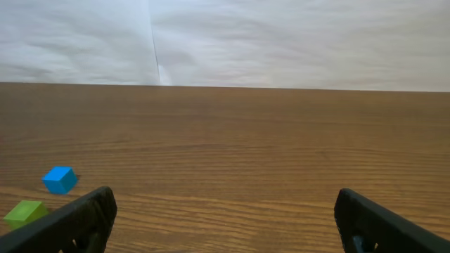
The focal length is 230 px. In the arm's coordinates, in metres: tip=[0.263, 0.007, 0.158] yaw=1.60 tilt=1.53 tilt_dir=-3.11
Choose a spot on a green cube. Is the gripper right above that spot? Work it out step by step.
Green cube: pixel (29, 211)
Going straight down, the gripper lands: below the picture
Error right in the picture ≈ -0.229 m
Error up in the picture ≈ 0.105 m
Picture right, in the arm's axes = (cos(yaw), sin(yaw)) = (cos(1.60), sin(1.60)) = (-0.029, 1.000)
Picture up, in the arm's axes = (-sin(yaw), cos(yaw)) = (-1.000, -0.029)
Move = error right × picture right + error up × picture up = -0.229 × (-0.029, 1.000) + 0.105 × (-1.000, -0.029) = (-0.098, -0.232) m
Goal = tip + move = (0.263, 0.007) + (-0.098, -0.232) = (0.165, -0.225) m
Length of the move = √((-0.098)² + (-0.232)²) = 0.252 m
Lined up (within 0.02 m)? 0.252 ≥ 0.02, so no
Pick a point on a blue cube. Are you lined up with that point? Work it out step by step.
Blue cube: pixel (60, 179)
Going straight down, the gripper lands: below the picture
Error right in the picture ≈ -0.228 m
Error up in the picture ≈ 0.159 m
Picture right, in the arm's axes = (cos(yaw), sin(yaw)) = (cos(1.60), sin(1.60)) = (-0.029, 1.000)
Picture up, in the arm's axes = (-sin(yaw), cos(yaw)) = (-1.000, -0.029)
Move = error right × picture right + error up × picture up = -0.228 × (-0.029, 1.000) + 0.159 × (-1.000, -0.029) = (-0.152, -0.233) m
Goal = tip + move = (0.263, 0.007) + (-0.152, -0.233) = (0.111, -0.226) m
Length of the move = √((-0.152)² + (-0.233)²) = 0.278 m
Lined up (within 0.02 m)? 0.278 ≥ 0.02, so no
